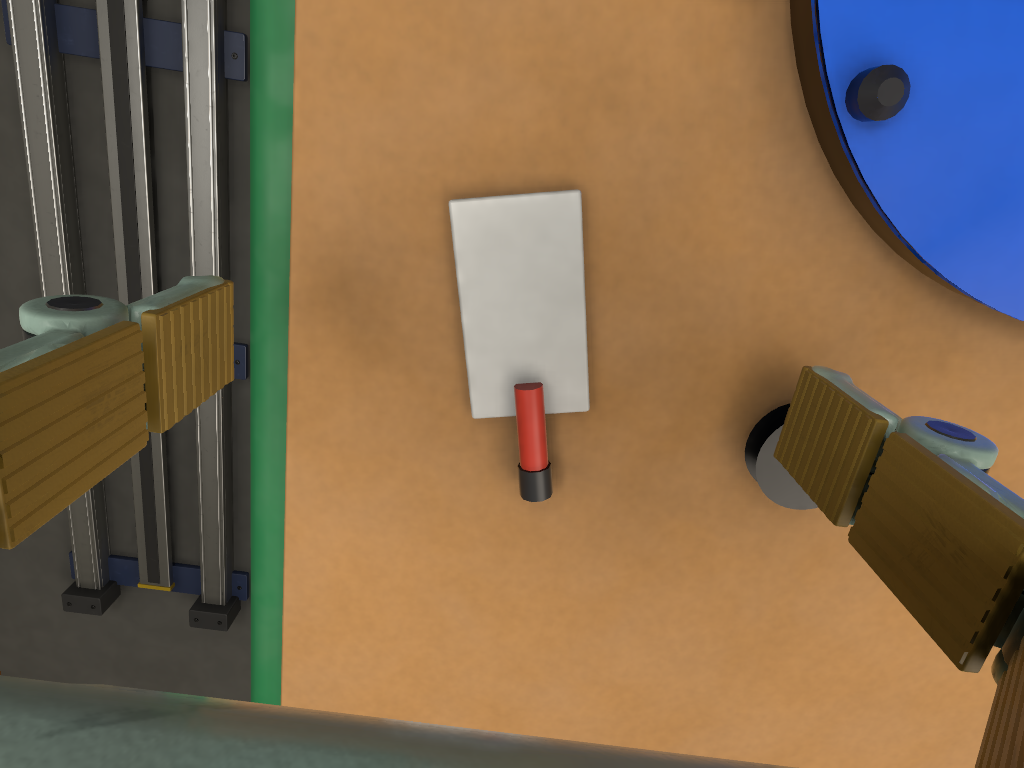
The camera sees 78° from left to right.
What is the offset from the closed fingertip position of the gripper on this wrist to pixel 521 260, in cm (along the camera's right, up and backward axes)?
(0.2, 4.4, -4.4)

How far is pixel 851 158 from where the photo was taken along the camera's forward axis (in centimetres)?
21.4

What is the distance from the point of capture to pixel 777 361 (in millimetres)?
262

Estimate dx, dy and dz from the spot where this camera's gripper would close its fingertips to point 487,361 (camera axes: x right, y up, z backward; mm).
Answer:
(-11, 5, -59)

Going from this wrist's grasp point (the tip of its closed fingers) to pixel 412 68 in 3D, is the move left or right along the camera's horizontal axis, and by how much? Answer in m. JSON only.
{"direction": "left", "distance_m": 0.037}

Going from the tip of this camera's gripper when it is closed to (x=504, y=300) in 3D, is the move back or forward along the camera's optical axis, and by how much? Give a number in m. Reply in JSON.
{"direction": "forward", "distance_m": 0.050}

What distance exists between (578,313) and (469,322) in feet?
0.14

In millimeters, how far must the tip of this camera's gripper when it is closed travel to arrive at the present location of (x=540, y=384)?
60

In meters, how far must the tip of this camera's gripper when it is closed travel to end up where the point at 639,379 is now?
0.08

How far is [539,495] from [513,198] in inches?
4.77

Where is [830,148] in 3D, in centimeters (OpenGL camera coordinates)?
(11.3, 8.4, -22.4)

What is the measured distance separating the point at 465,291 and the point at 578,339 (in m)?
0.05

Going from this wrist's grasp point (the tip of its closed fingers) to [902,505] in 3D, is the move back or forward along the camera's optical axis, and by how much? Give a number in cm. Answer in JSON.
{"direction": "back", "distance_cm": 5.6}

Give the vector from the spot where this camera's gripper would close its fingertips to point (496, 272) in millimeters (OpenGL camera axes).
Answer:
(-7, 39, -46)

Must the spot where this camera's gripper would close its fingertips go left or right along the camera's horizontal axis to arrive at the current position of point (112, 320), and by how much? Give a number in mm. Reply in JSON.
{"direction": "left", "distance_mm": 93}

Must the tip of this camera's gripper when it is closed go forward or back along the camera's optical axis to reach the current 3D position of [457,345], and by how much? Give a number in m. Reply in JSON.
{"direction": "forward", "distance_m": 0.062}

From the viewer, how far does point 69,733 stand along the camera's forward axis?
28mm

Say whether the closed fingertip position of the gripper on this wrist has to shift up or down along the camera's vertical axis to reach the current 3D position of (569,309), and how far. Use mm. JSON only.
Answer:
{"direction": "up", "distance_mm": 25}

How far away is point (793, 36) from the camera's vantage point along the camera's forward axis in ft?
0.71

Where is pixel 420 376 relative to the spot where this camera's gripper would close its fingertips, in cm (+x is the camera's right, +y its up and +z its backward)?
(-4.0, -0.1, -6.7)
